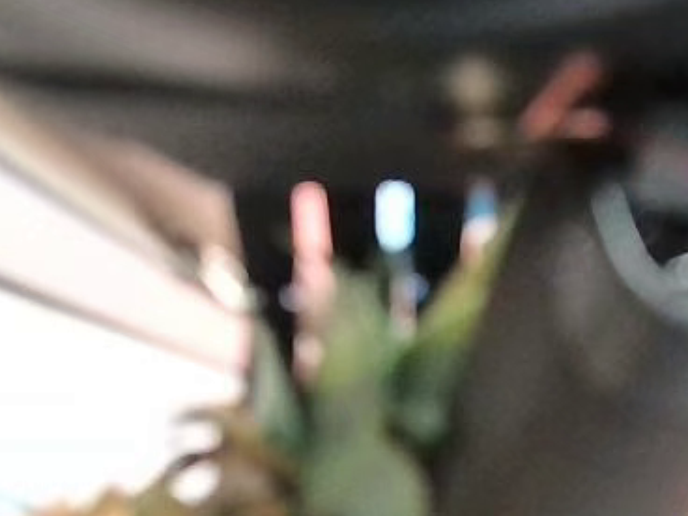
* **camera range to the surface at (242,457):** 10.0 cm
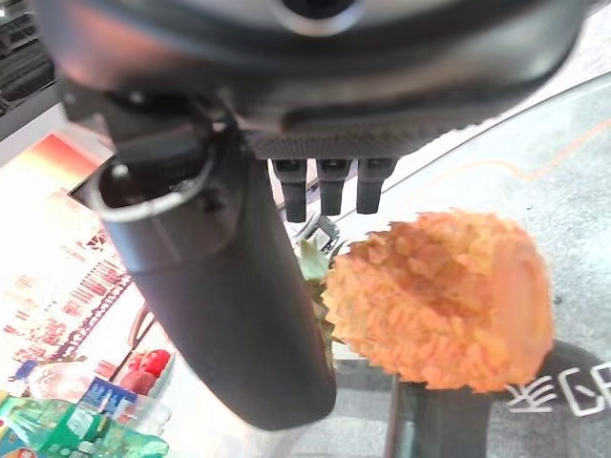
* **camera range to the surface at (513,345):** 11.2 cm
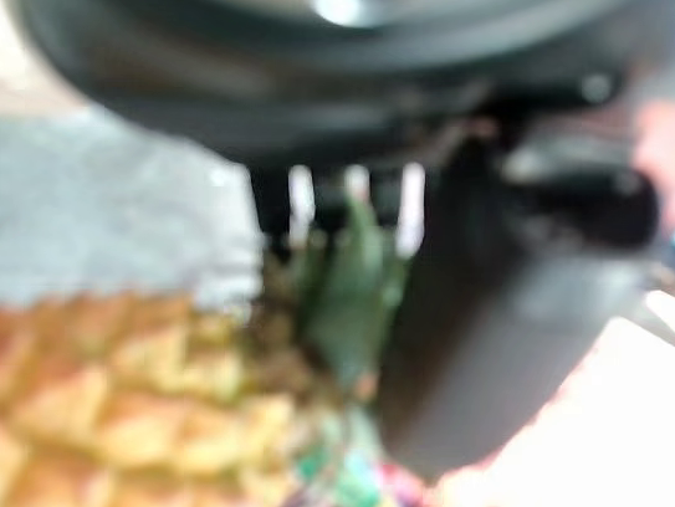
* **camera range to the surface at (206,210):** 64.1 cm
